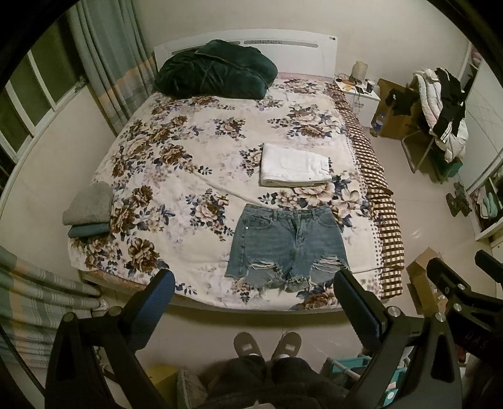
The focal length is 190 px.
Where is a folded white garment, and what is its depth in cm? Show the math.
Position in the image: (295, 165)
Edges: (260, 164), (330, 172)
Size in the image = √((330 - 260)² + (172 - 164)²) = 70 px
True size ≈ 33.1 cm
Distance = focal length · true size / size in the image = 190 · 33.1 / 70 = 89.8 cm
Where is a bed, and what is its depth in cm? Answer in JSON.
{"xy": [189, 189], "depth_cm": 87.1}
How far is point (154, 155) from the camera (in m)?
0.99
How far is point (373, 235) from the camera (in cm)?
71.4
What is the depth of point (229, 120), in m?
1.10
